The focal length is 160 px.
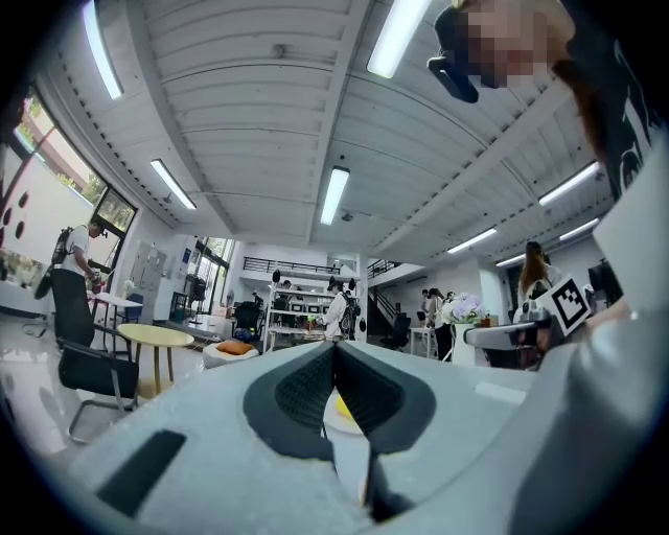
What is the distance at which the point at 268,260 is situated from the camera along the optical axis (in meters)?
5.328

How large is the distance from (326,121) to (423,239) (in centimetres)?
342.4

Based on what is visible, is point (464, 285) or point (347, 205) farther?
point (464, 285)

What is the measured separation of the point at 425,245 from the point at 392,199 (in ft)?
6.963

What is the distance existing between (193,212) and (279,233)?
2144mm

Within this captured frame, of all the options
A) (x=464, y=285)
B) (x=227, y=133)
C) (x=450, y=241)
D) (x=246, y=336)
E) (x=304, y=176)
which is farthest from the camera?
(x=464, y=285)

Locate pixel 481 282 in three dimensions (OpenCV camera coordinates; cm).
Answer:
(459.4, 57.2, 390.1)

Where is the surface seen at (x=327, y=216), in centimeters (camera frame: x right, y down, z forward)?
(-11.7, -76.1, 244.8)

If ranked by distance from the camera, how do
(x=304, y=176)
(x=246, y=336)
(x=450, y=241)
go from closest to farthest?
(x=304, y=176)
(x=246, y=336)
(x=450, y=241)

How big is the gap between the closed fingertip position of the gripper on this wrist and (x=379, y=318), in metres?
5.861

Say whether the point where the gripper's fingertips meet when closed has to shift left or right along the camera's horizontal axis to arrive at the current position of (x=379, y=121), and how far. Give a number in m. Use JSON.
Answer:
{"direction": "right", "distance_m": 0.470}

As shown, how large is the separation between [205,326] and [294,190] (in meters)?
4.190

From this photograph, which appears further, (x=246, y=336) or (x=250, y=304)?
(x=250, y=304)

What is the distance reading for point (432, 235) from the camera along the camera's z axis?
11.212 ft

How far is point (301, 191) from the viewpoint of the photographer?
242.6 cm

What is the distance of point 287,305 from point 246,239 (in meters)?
2.069

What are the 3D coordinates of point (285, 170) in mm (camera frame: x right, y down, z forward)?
(-703, -1345, 2016)

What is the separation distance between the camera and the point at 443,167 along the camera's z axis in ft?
5.621

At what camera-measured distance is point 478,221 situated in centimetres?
260.3

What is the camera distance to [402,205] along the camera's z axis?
2.589 meters

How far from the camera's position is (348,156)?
1782 millimetres

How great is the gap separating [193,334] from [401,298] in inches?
254.47

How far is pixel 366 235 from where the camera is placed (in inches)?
146.18

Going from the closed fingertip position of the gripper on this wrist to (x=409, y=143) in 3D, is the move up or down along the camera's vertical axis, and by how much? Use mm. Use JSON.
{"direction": "up", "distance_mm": 1492}

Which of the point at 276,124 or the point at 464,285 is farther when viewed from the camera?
the point at 464,285

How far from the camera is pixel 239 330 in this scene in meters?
2.608

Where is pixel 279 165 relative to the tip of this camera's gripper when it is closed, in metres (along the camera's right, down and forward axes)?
(-0.778, -1.433, 1.813)
